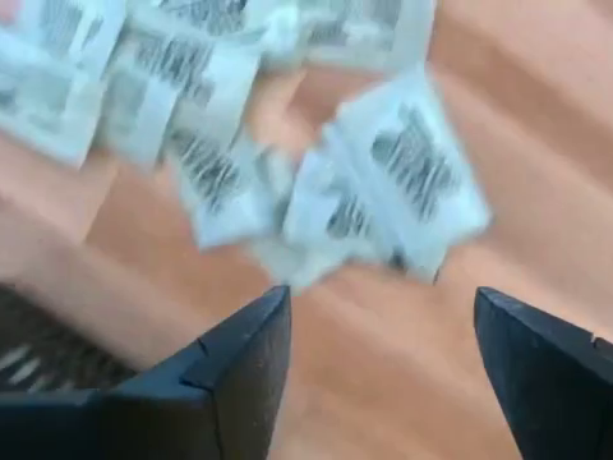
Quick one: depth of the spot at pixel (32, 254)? The z-distance from the camera to the spot at pixel (32, 254) is 18.9 cm.
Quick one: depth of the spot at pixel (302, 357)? The z-distance from the camera to the spot at pixel (302, 357) is 17.8 cm.
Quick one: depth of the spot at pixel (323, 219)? The z-distance from the camera to the spot at pixel (323, 219) is 15.6 cm.
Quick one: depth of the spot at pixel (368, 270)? The z-distance from the camera to the spot at pixel (368, 270) is 16.4 cm.
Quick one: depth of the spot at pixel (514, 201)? The z-distance from the camera to the spot at pixel (514, 201) is 14.7 cm.
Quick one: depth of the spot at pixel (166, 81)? The z-distance from the camera to the spot at pixel (166, 81) is 15.2 cm.
